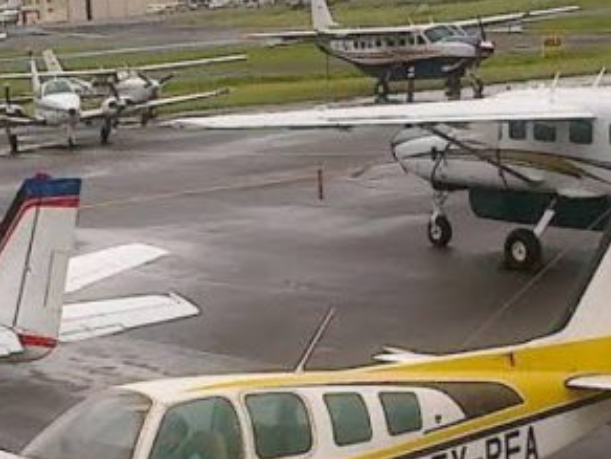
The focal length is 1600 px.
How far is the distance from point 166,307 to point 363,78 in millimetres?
46368

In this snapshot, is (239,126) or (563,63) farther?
(563,63)

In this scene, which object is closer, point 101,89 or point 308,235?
point 308,235

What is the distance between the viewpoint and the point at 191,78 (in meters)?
63.8

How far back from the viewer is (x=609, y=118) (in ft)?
71.2

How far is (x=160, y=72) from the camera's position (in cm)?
6127

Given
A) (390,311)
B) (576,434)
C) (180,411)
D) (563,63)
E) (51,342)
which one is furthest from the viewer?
(563,63)

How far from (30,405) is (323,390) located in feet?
21.0

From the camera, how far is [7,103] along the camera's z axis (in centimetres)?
3934

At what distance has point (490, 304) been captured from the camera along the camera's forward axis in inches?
773

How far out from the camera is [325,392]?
9867 millimetres

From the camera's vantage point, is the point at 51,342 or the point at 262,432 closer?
the point at 262,432

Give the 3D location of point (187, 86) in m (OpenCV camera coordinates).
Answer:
(-4.35, -5.23, 58.62)

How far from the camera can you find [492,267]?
22095 millimetres

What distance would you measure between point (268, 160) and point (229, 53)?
40937 millimetres

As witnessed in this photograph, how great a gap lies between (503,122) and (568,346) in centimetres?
1110

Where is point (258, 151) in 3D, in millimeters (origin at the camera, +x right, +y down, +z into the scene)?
(-1112, -1828, 37736)

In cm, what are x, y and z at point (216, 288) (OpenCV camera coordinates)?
(-119, 78, 2129)

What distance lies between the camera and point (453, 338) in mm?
17883

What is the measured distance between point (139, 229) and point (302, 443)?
1729 centimetres

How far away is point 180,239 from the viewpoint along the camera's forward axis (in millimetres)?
25321

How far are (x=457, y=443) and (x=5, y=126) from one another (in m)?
30.2

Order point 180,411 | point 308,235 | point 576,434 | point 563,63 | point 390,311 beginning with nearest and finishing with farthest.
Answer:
point 180,411 < point 576,434 < point 390,311 < point 308,235 < point 563,63
